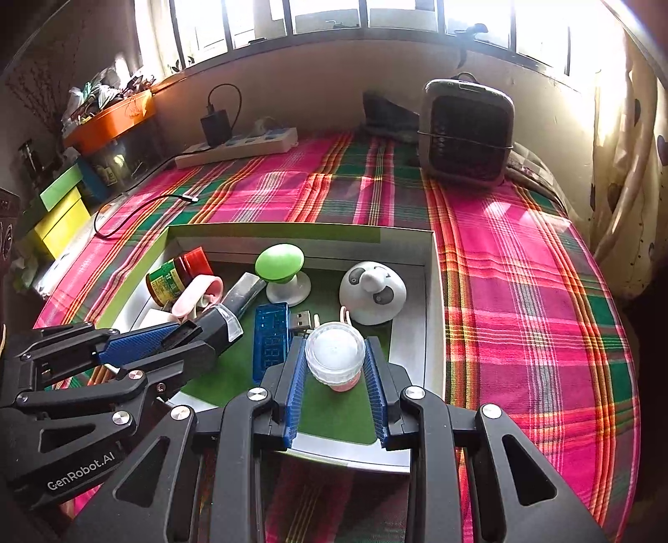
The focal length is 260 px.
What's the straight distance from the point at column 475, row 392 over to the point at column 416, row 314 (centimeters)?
In the real scene, the point at column 475, row 392 and the point at column 416, row 314 are separated by 7 centimeters, point to point.
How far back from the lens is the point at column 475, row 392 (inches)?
The point at column 475, row 392 has a depth from the camera of 5 inches.
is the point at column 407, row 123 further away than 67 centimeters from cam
no
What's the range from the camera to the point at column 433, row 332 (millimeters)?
The camera sees the point at column 433, row 332 at a depth of 138 millimeters.
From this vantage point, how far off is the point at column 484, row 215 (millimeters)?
The point at column 484, row 215 sits 241 millimeters from the camera.
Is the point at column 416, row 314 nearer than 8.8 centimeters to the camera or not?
no
